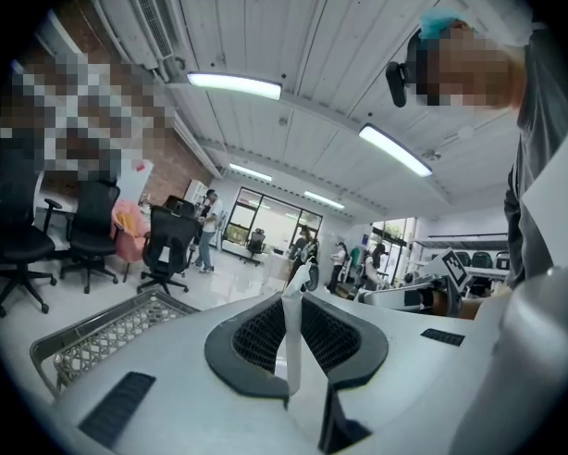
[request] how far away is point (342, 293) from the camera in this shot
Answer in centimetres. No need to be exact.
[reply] 380
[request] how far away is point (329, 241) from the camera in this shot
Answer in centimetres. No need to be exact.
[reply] 473
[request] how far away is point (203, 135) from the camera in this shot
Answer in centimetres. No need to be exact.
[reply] 293
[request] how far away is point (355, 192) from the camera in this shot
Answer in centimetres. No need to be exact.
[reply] 340
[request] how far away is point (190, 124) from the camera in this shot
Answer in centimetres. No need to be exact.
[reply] 251
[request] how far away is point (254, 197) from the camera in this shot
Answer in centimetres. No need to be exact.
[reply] 477
